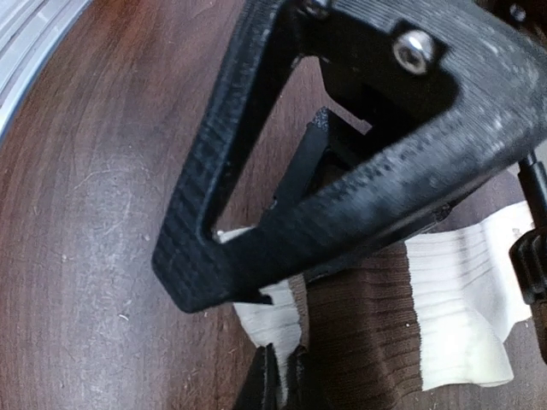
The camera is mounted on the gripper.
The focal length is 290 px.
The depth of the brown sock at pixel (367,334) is 10.5cm.
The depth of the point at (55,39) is 12.8cm.
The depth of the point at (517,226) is 15.4cm.
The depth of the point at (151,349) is 8.8cm.
